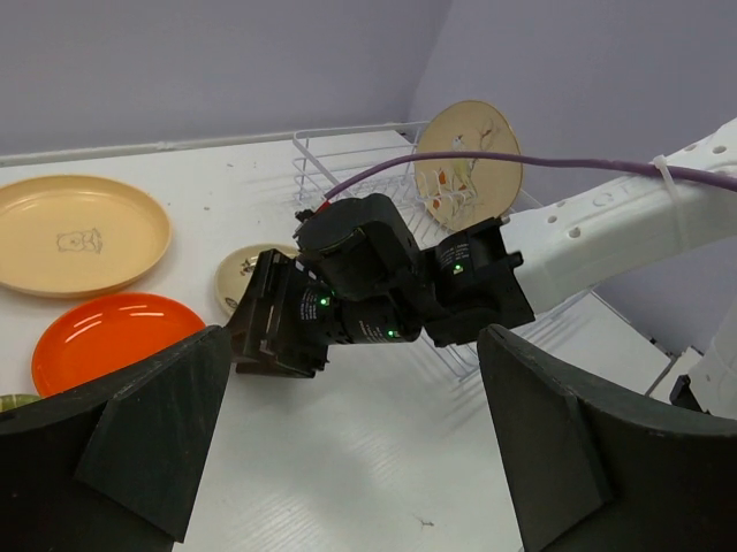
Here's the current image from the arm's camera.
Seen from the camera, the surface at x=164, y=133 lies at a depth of 704 mm.
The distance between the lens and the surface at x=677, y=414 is 73 mm.
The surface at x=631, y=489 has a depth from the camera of 63 mm.
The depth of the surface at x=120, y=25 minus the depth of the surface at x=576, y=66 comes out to -184 mm.
